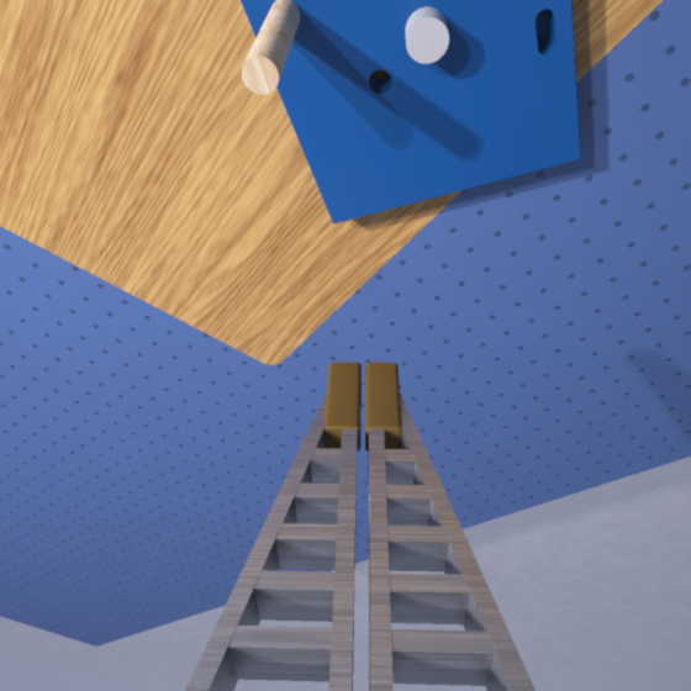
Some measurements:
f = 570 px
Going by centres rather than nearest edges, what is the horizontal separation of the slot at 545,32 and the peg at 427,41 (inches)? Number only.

2

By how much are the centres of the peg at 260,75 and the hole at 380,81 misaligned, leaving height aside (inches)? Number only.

2

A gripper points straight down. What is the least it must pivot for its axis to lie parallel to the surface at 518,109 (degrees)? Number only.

90

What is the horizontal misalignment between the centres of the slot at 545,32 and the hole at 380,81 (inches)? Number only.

3

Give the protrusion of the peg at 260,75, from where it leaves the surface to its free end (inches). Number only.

3

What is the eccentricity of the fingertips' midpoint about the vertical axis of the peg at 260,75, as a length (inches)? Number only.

2

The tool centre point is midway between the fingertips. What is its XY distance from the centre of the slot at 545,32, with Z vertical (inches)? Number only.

3

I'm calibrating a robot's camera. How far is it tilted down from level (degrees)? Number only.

44

